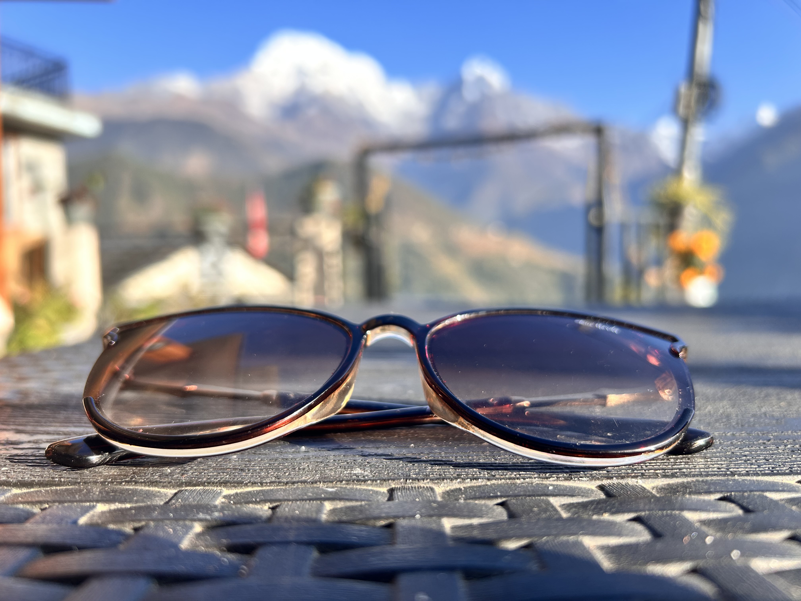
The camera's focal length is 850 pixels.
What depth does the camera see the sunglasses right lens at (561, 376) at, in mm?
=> 197 millimeters
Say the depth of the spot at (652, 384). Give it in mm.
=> 189 millimeters
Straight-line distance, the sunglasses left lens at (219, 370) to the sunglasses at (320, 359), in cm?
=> 3.1 centimeters
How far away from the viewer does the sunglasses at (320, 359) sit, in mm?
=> 202 millimeters
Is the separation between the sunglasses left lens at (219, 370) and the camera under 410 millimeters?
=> yes
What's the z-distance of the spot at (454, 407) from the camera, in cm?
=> 18.1 centimeters
